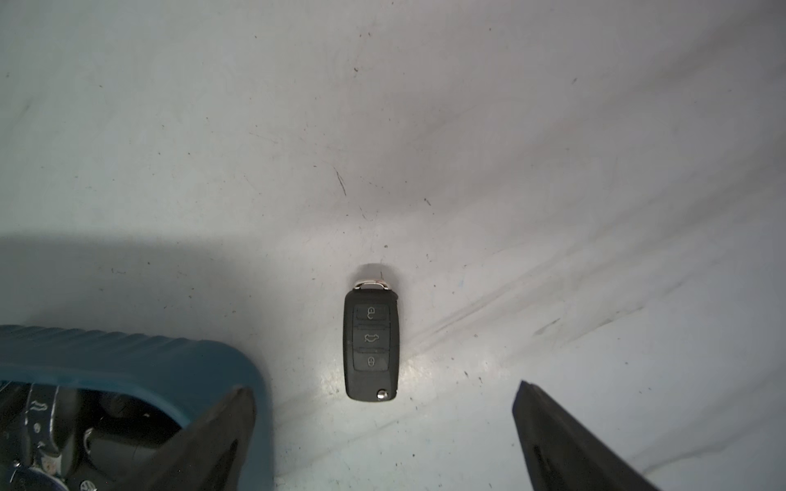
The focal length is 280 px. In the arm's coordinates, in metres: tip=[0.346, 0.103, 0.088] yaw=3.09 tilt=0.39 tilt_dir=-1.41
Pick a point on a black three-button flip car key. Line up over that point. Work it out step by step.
Black three-button flip car key: at (371, 347)
Where the gripper would land: (395, 332)
Error right in the image ≈ -0.014 m
Error up in the image ≈ -0.009 m
Image right, in the arm's axes = (cos(yaw), sin(yaw)) = (cos(3.09), sin(3.09)) = (-0.999, 0.052)
Image up, in the arm's axes = (-sin(yaw), cos(yaw)) = (-0.052, -0.999)
Move = error right · image right + error up · image up = -0.014 · (-0.999, 0.052) + (-0.009) · (-0.052, -0.999) = (0.014, 0.008) m
Goal = tip + move = (0.346, 0.103) + (0.014, 0.008) = (0.360, 0.111) m
Length of the move = √(0.014² + 0.008²) = 0.016 m
Lined up before moving (within 0.02 m)? 0.016 < 0.02, so yes
